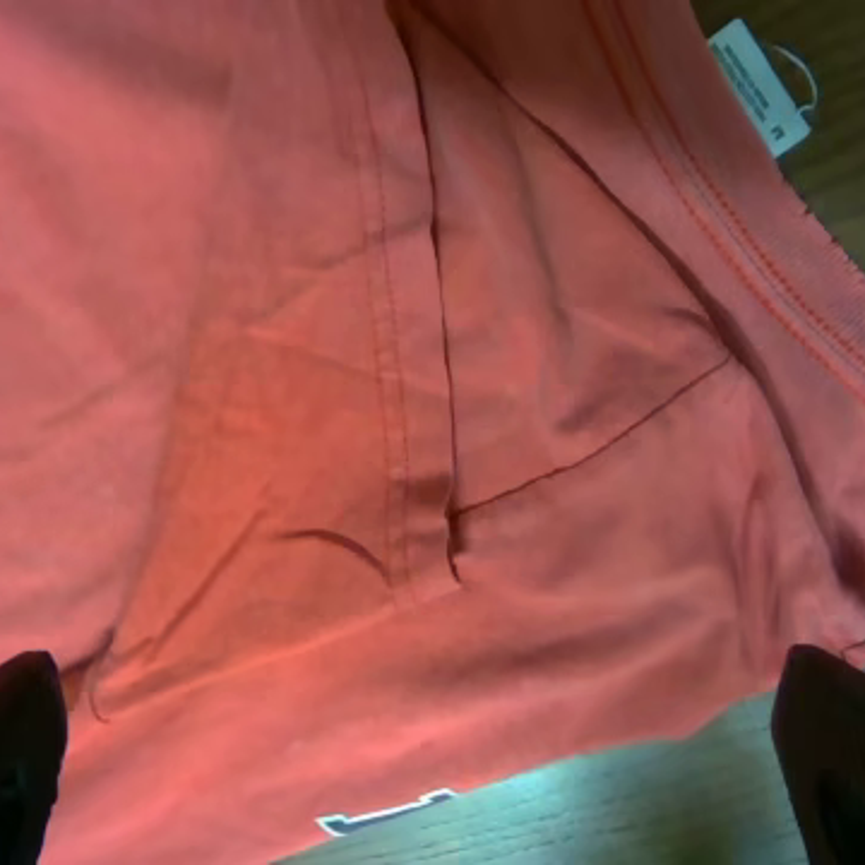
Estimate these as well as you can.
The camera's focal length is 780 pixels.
In the image from the wrist camera, what shift lines the gripper up on the white label at pixel (x=782, y=123)? (in cm) right by 8.7 cm, up by 6.1 cm
Would you say the cloth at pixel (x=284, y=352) is left or right of the gripper? left
I need the approach-axis distance from the fingertips to the cloth. (in cm) 13.5 cm
How far away along the pointing direction is the white label at pixel (x=782, y=123) from the gripper fingertips? (in cm) 12.6 cm
